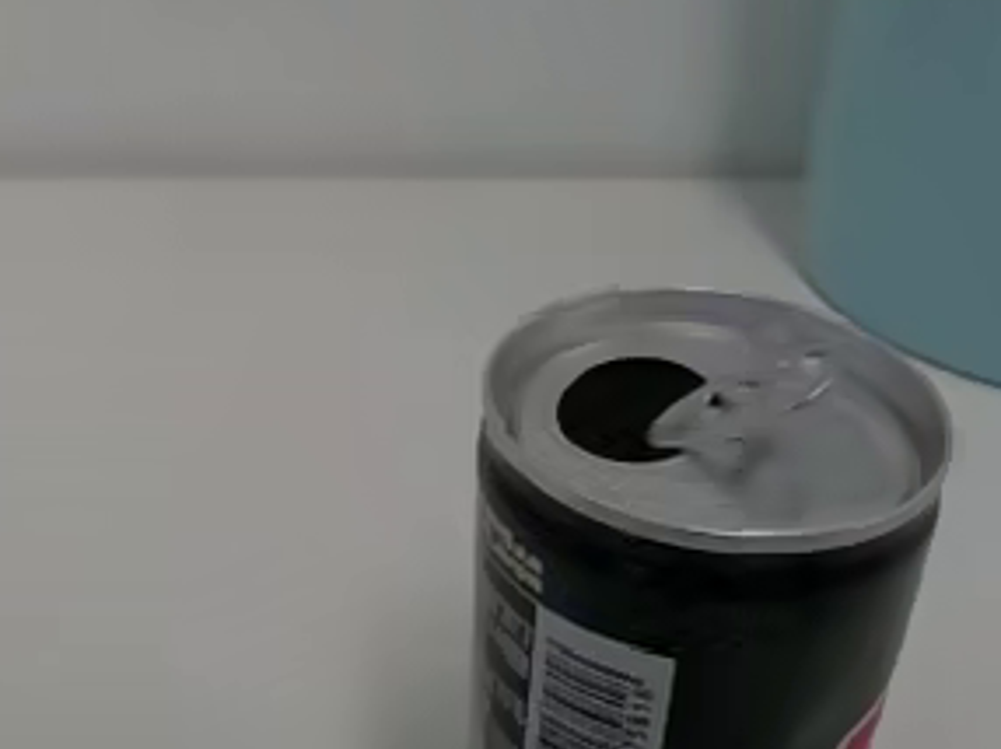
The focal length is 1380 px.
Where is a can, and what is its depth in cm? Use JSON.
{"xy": [677, 712], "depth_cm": 14.6}
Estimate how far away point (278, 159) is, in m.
0.449
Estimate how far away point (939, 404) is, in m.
0.156
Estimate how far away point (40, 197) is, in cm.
42.5
